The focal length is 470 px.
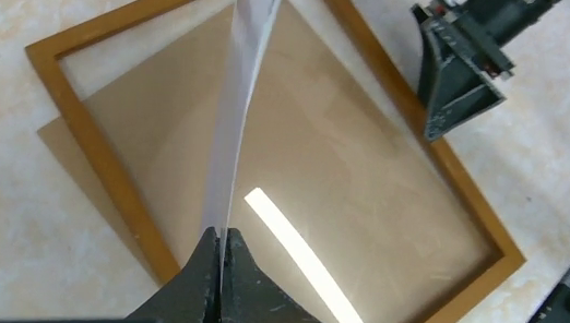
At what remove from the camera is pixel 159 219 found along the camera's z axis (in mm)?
427

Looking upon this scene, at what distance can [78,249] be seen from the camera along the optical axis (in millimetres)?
402

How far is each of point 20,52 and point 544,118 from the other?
1.977ft

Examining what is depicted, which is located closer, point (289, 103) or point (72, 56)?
point (72, 56)

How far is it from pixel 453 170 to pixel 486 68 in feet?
0.399

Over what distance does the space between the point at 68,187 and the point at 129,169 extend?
0.058 m

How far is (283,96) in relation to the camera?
50.4 cm

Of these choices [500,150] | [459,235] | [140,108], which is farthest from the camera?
[500,150]

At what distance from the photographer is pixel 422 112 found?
547mm

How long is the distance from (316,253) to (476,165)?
22.8 cm

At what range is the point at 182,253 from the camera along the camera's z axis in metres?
0.427

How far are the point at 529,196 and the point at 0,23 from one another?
0.602 m

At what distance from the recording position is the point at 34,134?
16.29 inches

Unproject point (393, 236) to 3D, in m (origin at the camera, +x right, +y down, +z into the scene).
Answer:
(0.111, 0.078, 0.506)

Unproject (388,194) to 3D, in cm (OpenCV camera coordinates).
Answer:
(10.7, 3.6, 51.6)

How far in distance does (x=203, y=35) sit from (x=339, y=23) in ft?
0.517

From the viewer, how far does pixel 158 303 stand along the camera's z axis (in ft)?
0.287

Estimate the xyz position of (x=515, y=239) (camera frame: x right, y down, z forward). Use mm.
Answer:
(256, 88, 560)

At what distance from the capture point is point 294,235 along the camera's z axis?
46.8 centimetres

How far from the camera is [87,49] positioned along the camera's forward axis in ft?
1.471

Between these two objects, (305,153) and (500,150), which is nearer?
(305,153)

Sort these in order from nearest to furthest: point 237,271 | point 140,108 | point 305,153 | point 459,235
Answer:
1. point 237,271
2. point 140,108
3. point 305,153
4. point 459,235

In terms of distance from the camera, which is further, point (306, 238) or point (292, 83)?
point (292, 83)
